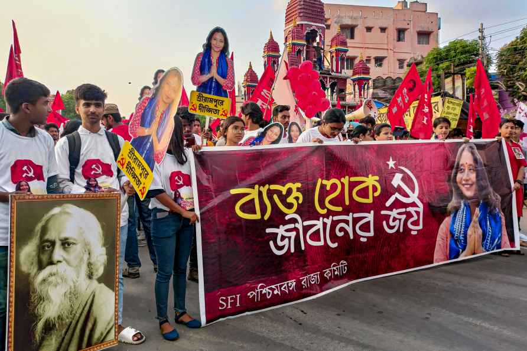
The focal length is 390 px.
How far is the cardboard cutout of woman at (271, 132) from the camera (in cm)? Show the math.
Endpoints: (260, 133), (283, 133)
True span ≈ 26.0 cm
Apparent span = 283 − 260 = 23 px
Distance = focal length × true span ÷ apparent span = 390 × 26.0 ÷ 23 = 440.9 cm
